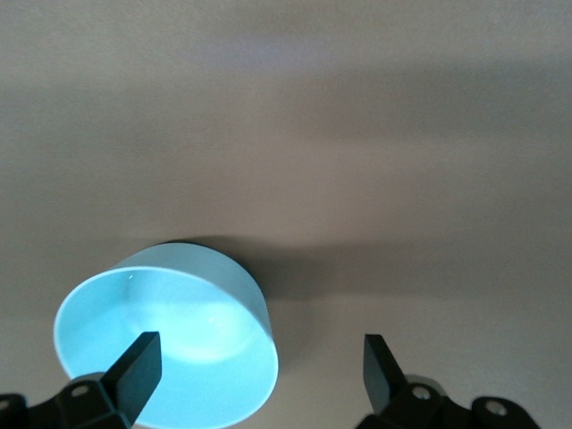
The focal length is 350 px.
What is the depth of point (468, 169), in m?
0.177
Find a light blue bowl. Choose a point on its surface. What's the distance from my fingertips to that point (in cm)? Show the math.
Where the fingertips would meet: at (265, 341), depth ≈ 16.4 cm
Light blue bowl: at (183, 290), depth ≈ 21.9 cm
Ahead = object depth - fingertip depth = 21.9 - 16.4 = 5.5 cm
Right of the fingertips ≈ -5.6 cm
Down from the fingertips ≈ -1.2 cm
Total distance = √(ahead² + right² + down²) = √(5.5² + (-5.6)² + (-1.2)²) = 7.9 cm
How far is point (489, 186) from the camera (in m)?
0.180
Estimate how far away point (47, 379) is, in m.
0.266
